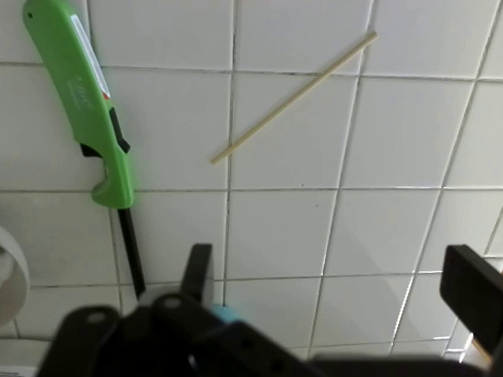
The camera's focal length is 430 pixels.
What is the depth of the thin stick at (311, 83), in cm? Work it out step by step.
True span ≈ 18.1 cm
Edges: (212, 163), (376, 33)
Apparent span = √((376 - 212)² + (163 - 33)²) = 209 px
Distance from the camera = focal length · true span / apparent span = 430 · 18.1 / 209 = 37.2 cm
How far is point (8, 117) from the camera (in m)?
0.36
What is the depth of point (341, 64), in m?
0.37
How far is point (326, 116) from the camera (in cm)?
39.5
